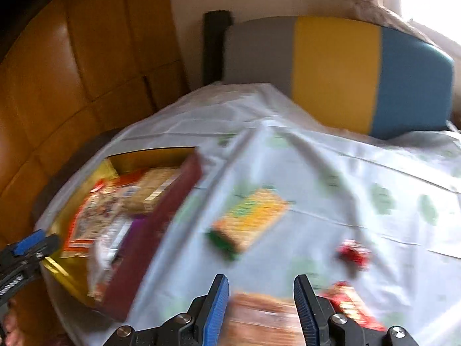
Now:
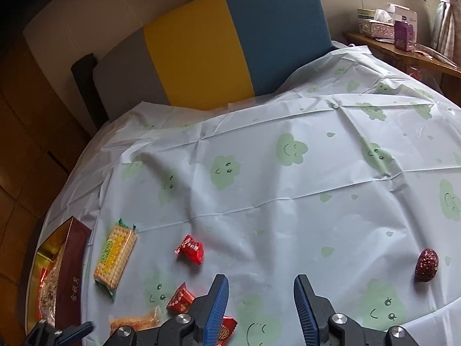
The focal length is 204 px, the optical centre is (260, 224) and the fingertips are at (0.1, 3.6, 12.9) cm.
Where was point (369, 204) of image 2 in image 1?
out of view
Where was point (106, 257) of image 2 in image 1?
[243, 214]
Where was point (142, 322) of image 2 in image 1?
[285, 306]
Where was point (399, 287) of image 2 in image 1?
out of view
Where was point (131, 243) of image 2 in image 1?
[280, 216]
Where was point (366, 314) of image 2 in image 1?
out of view
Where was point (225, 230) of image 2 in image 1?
[383, 251]
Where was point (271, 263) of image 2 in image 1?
[414, 293]
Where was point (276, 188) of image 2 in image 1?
[418, 236]
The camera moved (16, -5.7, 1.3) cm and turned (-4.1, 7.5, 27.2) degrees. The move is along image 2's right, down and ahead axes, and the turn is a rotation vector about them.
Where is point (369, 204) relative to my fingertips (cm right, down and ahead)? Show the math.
In image 1: out of view, so can't triangulate
Estimated depth ≈ 20.2 cm
Right of the camera ≈ 12.0 cm
Down from the camera ≈ -2.3 cm
From the fingertips = (right, down, depth) − fingertips = (12.0, -2.3, 20.2) − (0.1, 3.6, 12.9) = (11.9, -5.9, 7.3) cm
If I closed now, would that point be between the fingertips? no
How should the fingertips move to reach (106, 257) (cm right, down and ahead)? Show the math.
In image 1: (243, 214)
Lens distortion: too large to triangulate
Estimated depth ≈ 22.3 cm
Right of the camera ≈ -21.6 cm
Down from the camera ≈ 4.6 cm
From the fingertips = (right, down, depth) − fingertips = (-21.6, 4.6, 22.3) − (0.1, 3.6, 12.9) = (-21.7, 1.0, 9.4) cm
If I closed now, would that point be between the fingertips? no
